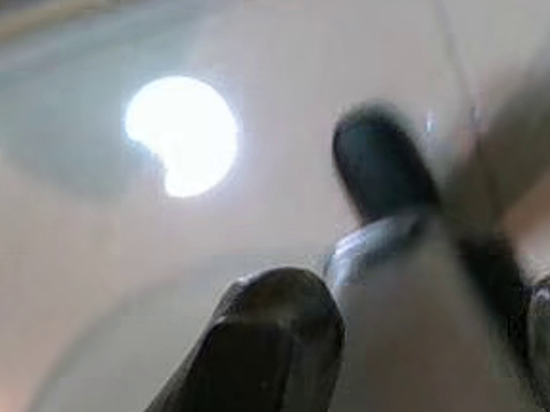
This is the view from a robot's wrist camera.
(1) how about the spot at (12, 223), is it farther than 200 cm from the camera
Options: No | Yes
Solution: No
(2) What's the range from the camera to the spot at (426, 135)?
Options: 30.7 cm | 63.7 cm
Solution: 63.7 cm
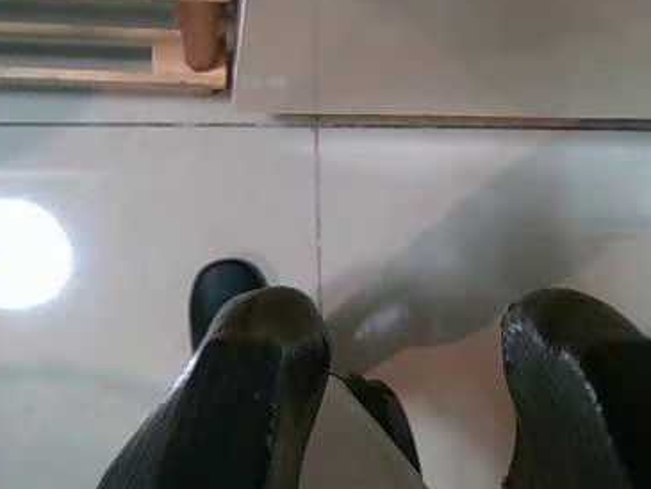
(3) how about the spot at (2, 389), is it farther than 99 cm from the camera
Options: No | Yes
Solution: No
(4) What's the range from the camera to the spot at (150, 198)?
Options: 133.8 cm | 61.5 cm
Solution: 61.5 cm
